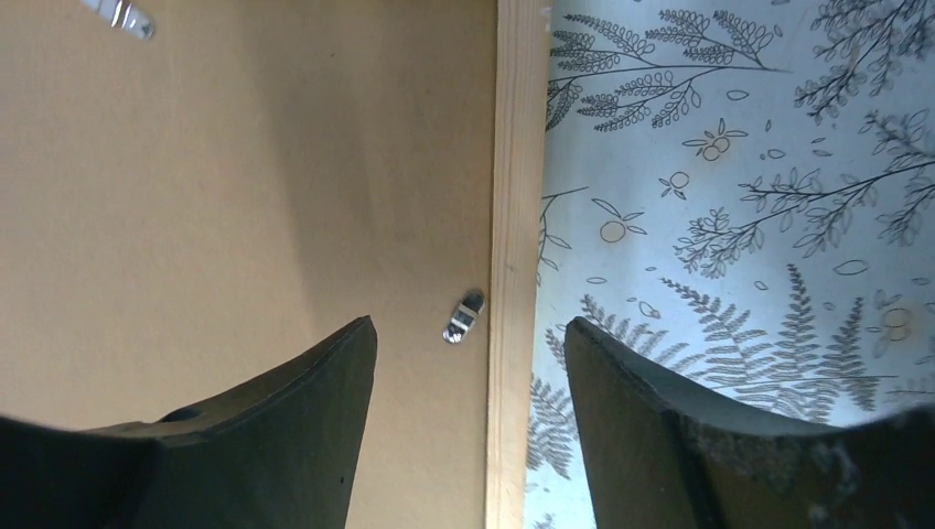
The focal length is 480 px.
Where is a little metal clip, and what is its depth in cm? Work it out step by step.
Pixel: (463, 315)
Edges: (451, 343), (477, 290)
Size in the image = √((477 − 451)² + (343 − 290)²) = 59 px
Physical size ≈ 2.3 cm
Distance from the camera = focal length × physical size / size in the image = 480 × 2.3 / 59 = 18.7 cm
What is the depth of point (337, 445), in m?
0.108
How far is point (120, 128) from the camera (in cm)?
16.8
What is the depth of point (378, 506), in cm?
21.5
